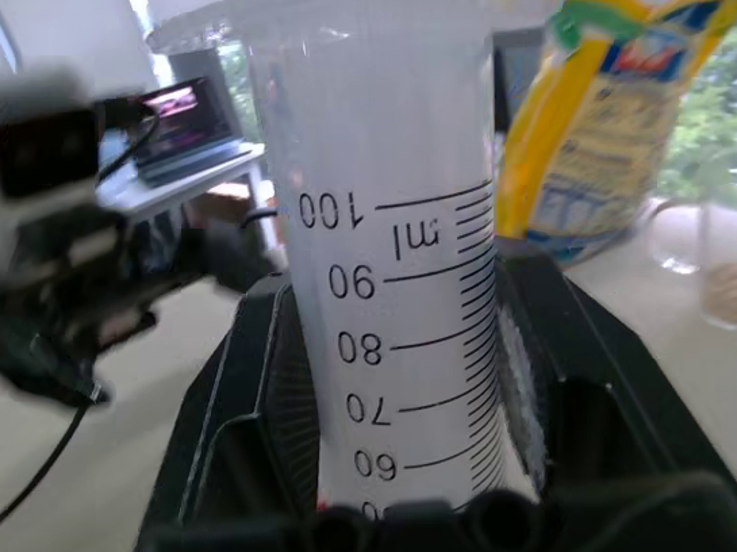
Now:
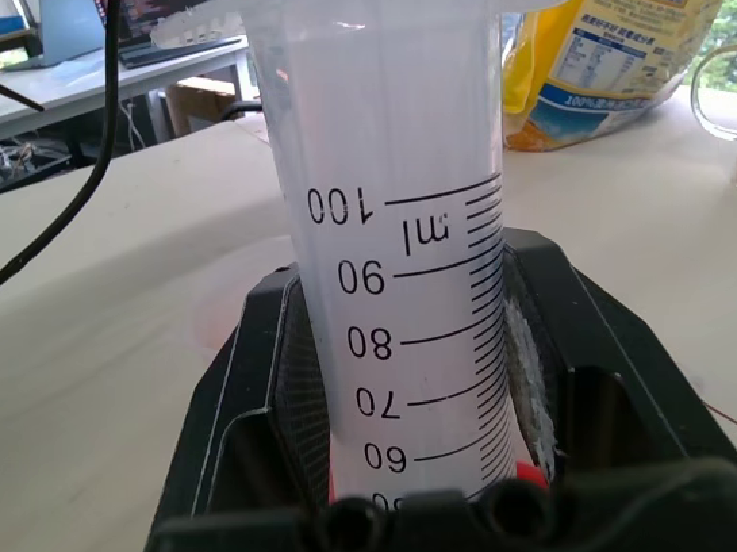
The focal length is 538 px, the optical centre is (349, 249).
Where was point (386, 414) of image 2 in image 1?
moved
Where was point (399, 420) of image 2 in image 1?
moved
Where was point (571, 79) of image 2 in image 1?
[548, 223]
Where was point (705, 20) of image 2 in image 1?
[654, 165]
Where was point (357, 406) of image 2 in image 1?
moved
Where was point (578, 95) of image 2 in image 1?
[555, 236]
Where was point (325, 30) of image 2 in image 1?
moved
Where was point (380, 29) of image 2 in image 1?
moved
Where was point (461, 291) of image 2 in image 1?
moved
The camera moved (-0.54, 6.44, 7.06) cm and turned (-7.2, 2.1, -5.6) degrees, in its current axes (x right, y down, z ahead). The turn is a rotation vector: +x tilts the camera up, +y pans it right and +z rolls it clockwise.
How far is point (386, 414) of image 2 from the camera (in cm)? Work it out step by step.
Same point in image 1: it moved, so can't triangulate
Estimated depth ≈ 8.1 cm
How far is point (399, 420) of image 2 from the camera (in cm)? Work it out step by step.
Same point in image 1: it moved, so can't triangulate
Estimated depth ≈ 8.1 cm
